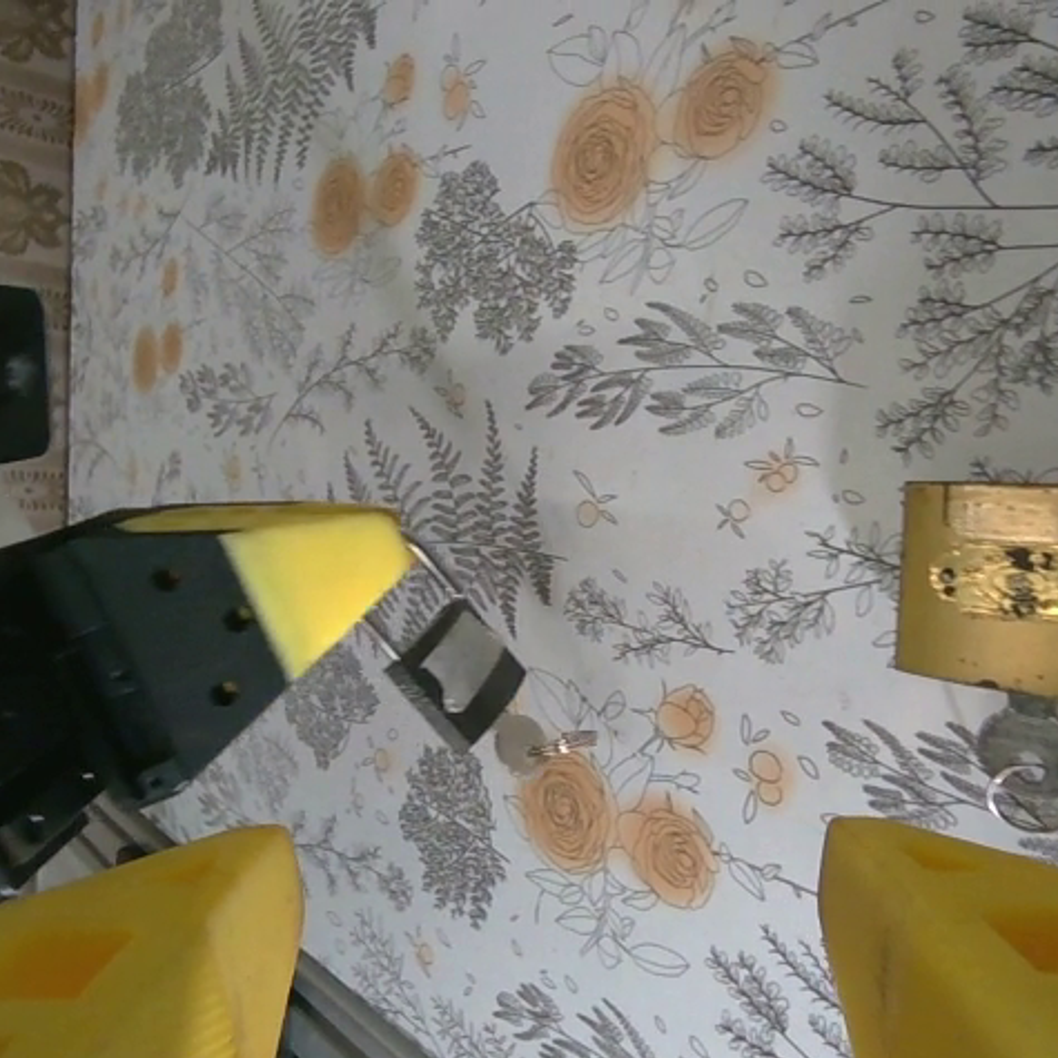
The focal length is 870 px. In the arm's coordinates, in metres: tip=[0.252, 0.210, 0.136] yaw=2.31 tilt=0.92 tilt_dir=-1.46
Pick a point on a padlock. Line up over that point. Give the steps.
Padlock: pixel (1039, 595)
Spot straight below the gripper: (978, 724)
Offset right in the image ≈ 0.016 m
Offset up in the image ≈ 0.026 m
Image right, in the arm's axes = (cos(yaw), sin(yaw)) = (cos(2.31), sin(2.31)) = (-0.674, 0.739)
Image up, in the arm's axes = (-sin(yaw), cos(yaw)) = (-0.739, -0.674)
Move = offset right × image right + offset up × image up = 0.016 × (-0.674, 0.739) + 0.026 × (-0.739, -0.674) = (-0.030, -0.006) m
Target = tip + move = (0.252, 0.210) + (-0.030, -0.006) = (0.222, 0.204) m
Length of the move = √((-0.030)² + (-0.006)²) = 0.031 m
Already lined up (within 0.02 m)? 0.031 ≥ 0.02, so no
